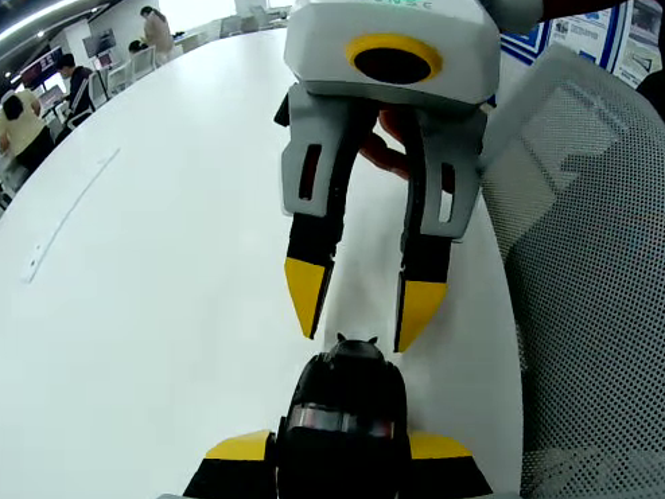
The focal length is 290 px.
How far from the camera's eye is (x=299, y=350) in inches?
7.18

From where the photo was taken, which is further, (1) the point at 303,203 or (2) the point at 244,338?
(2) the point at 244,338

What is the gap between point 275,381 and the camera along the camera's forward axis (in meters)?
0.17

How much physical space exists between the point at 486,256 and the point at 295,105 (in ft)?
0.62

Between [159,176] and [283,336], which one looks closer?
[283,336]

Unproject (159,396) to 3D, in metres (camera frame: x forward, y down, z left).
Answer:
(0.165, 0.103, 0.133)

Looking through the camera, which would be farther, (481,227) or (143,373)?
(481,227)

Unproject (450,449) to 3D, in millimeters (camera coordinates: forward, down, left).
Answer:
(71, 65, -39)

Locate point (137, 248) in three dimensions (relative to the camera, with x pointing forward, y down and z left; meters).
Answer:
(0.259, -0.010, 0.211)

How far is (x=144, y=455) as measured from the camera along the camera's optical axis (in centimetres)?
13.6

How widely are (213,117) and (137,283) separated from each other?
1.108ft

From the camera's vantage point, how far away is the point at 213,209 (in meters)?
0.28

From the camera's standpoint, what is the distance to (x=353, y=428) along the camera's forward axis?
80 millimetres

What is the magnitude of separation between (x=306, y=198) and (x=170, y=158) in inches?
13.65

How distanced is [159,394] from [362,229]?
0.701ft

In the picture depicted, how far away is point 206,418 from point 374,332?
0.435 ft

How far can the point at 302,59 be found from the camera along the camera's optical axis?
8.0 cm

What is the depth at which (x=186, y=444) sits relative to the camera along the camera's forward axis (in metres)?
0.14

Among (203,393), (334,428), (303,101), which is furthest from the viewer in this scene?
(203,393)

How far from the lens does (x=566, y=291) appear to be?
0.581 ft

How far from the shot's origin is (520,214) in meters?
0.26

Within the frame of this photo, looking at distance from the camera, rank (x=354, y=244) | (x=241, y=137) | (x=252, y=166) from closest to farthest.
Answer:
(x=354, y=244) → (x=252, y=166) → (x=241, y=137)

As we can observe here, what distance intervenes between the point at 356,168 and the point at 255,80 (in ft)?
1.49
